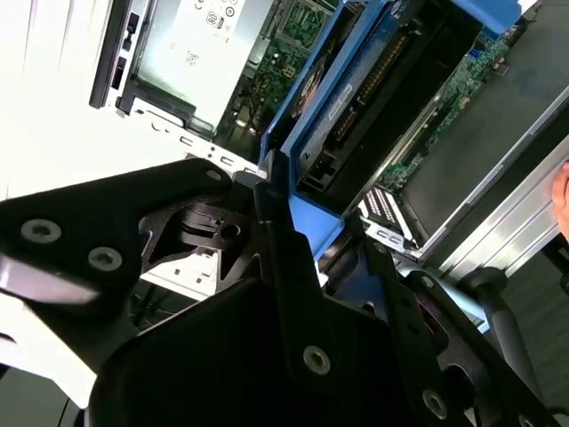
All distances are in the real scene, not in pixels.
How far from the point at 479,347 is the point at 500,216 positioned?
1.649 feet

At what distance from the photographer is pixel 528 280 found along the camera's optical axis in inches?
58.73

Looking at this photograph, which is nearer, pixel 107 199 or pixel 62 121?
pixel 107 199

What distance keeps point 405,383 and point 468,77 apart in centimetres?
43.4

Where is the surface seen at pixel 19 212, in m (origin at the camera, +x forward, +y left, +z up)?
(0.067, 0.051, 0.000)

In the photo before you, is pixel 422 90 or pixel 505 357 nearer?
pixel 422 90

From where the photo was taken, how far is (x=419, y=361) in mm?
80

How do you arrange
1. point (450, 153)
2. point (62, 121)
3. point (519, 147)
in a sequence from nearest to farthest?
1. point (519, 147)
2. point (450, 153)
3. point (62, 121)

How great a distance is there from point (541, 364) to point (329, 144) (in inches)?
87.63

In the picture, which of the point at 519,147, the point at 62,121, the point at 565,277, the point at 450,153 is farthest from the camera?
the point at 565,277

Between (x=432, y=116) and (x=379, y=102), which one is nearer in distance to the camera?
(x=379, y=102)

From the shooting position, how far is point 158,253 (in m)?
0.100

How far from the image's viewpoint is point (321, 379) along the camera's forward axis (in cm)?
6.4

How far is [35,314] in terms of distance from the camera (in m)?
0.063

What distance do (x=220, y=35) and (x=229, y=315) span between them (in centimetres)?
25.3

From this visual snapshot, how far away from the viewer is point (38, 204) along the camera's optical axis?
0.233 ft

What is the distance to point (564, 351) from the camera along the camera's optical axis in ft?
5.619

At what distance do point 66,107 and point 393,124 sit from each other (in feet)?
1.563

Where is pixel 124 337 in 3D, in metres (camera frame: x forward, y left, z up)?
(0.067, 0.030, -0.024)

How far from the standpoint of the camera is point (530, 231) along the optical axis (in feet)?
1.754

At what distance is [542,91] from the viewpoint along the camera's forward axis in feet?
1.004

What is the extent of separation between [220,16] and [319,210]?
0.203m

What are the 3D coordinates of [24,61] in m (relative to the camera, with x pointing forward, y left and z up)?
(0.430, 0.320, 0.185)
